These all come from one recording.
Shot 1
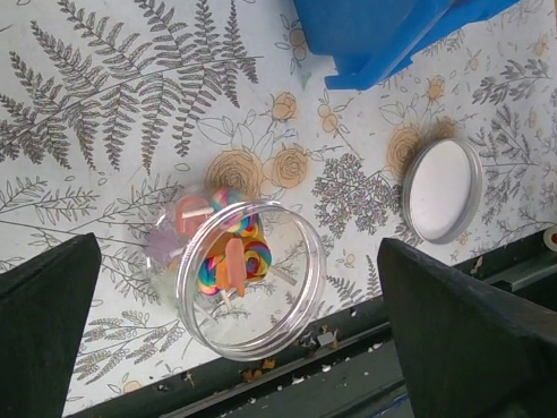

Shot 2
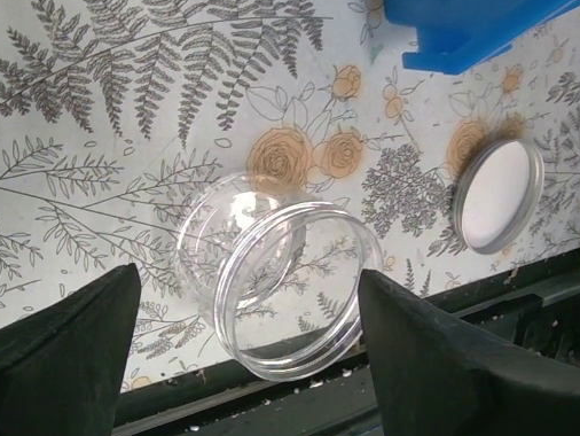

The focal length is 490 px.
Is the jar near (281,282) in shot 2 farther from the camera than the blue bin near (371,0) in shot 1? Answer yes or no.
Yes.
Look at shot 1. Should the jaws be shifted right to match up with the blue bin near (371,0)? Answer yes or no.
Yes.
